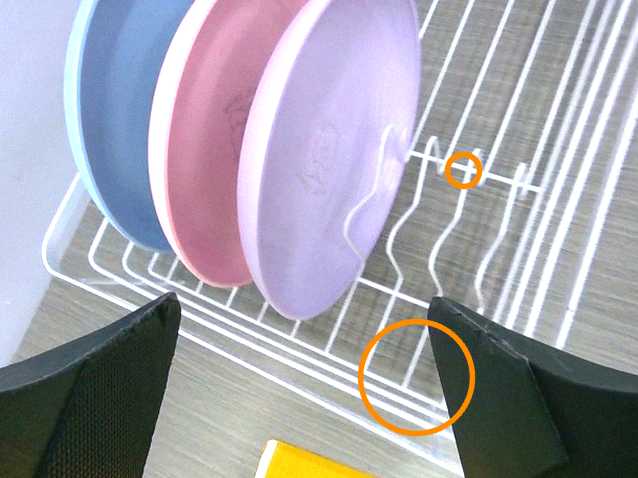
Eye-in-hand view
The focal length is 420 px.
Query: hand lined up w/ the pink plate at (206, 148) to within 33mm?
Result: no
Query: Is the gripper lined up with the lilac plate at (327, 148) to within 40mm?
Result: yes
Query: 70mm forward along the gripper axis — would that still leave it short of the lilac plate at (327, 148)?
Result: yes
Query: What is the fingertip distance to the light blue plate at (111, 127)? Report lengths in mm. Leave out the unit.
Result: 160
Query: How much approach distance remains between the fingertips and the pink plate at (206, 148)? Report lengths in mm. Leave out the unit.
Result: 111
